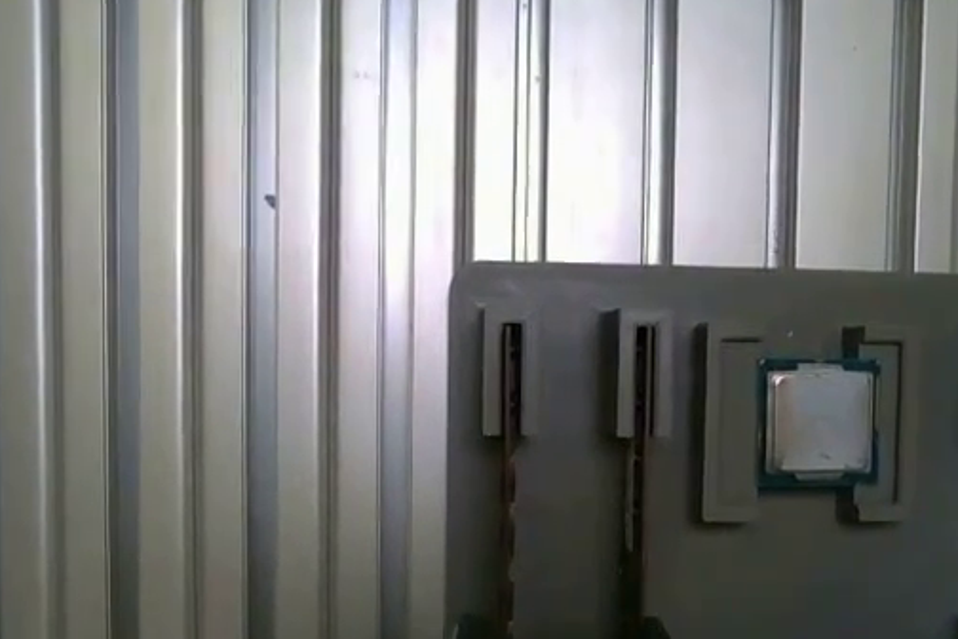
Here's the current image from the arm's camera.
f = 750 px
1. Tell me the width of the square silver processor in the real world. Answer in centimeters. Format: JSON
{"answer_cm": 3.2}
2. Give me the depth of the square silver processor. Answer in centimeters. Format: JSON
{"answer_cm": 21.5}
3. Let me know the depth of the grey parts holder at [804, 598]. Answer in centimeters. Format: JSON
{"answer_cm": 23.0}
